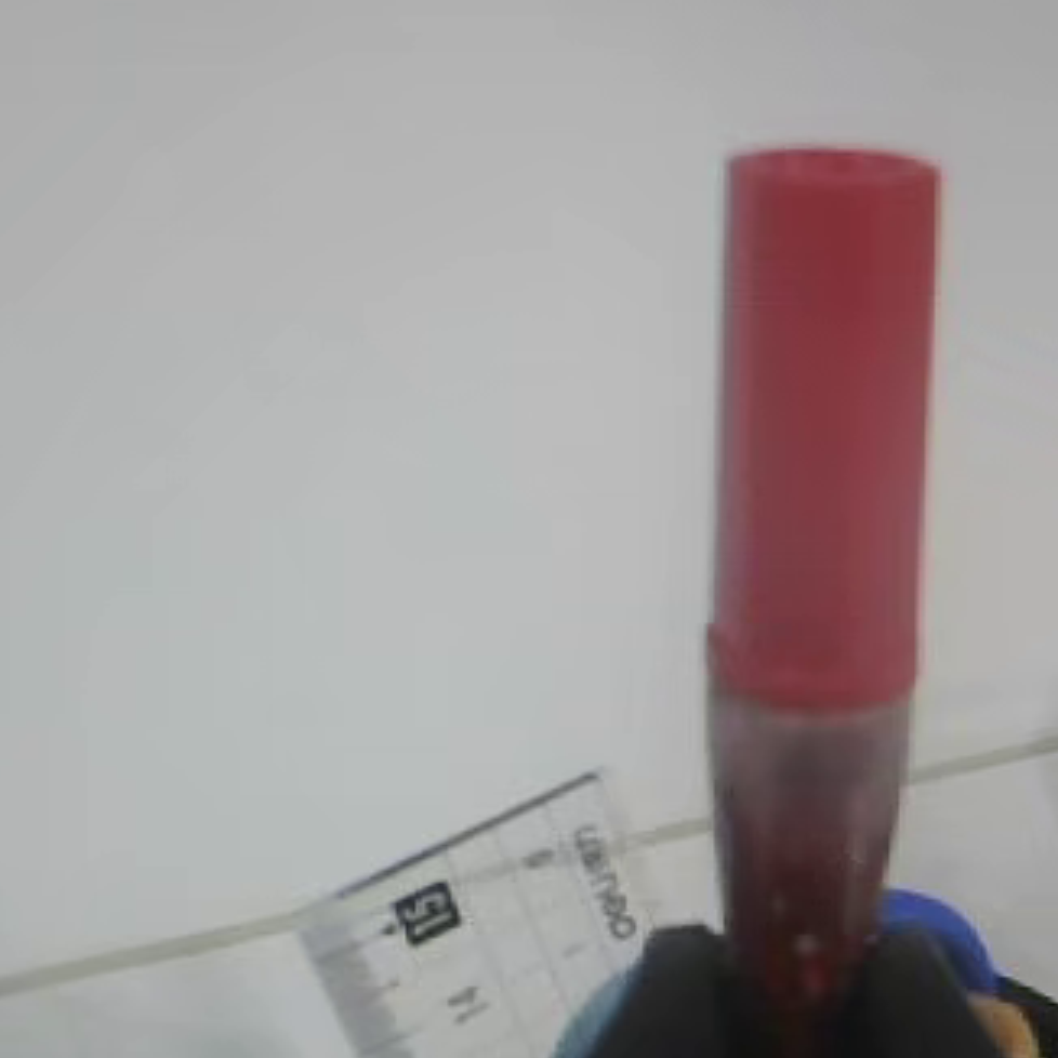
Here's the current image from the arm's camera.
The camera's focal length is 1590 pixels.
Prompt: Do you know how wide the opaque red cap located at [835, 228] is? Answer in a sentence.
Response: My estimate is 1.2 centimeters.

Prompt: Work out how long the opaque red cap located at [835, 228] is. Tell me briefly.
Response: 3.3 centimeters.

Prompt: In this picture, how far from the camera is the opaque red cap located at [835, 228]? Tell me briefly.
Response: 8.8 centimeters, roughly.

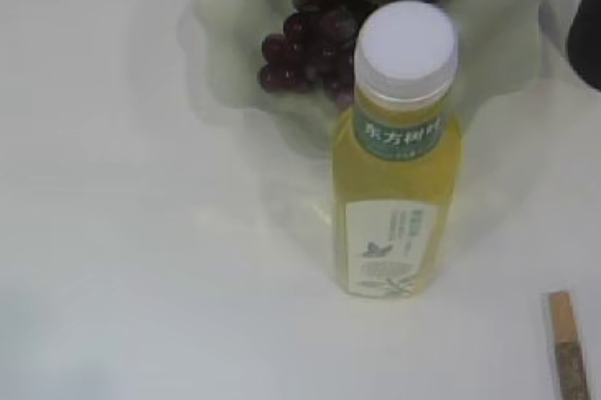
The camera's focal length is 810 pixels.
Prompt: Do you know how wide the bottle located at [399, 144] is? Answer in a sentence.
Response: My estimate is 5.8 centimeters.

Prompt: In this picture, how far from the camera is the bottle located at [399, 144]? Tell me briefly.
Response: 35.5 centimeters, roughly.

